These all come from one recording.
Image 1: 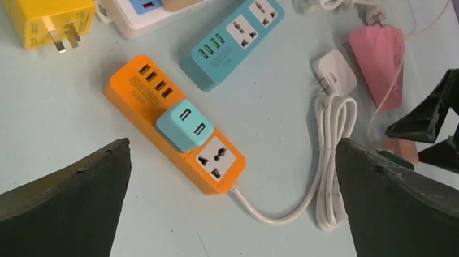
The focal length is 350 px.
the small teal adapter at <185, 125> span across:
43 mm
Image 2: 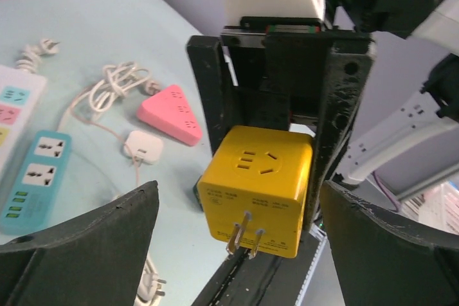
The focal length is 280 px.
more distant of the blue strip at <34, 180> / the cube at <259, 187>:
the blue strip
